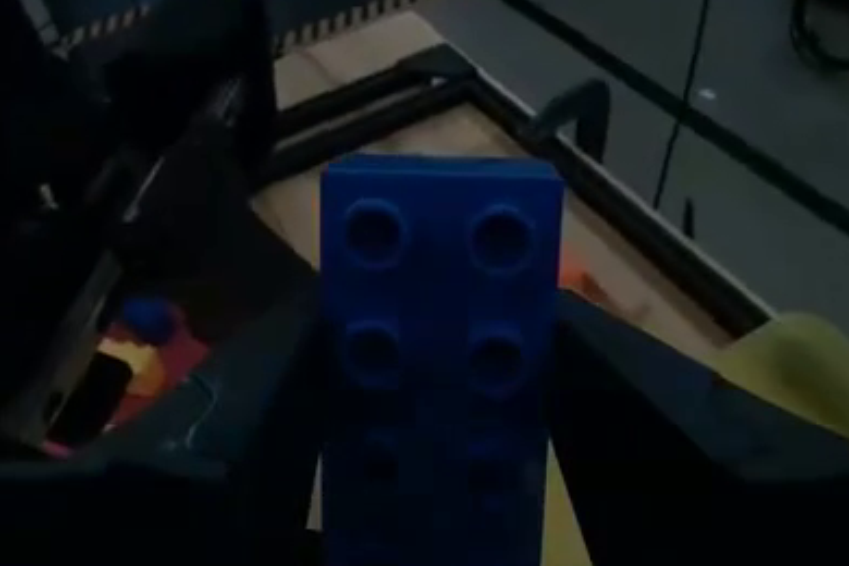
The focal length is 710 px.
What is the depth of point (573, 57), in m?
2.17
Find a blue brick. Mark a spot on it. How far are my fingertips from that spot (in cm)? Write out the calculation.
Where the fingertips would meet: at (440, 314), depth: about 10.9 cm
Blue brick: at (438, 225), depth: about 9.2 cm
Ahead = object depth - fingertip depth = 9.2 - 10.9 = -1.7 cm
Right of the fingertips: about -0.2 cm
Down from the fingertips: about -1.4 cm
Distance = sqrt(ahead^2 + right^2 + down^2) = sqrt((-1.7)^2 + (-0.2)^2 + (-1.4)^2) = 2.2 cm
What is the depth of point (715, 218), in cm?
167.1
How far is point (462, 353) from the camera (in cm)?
9.4
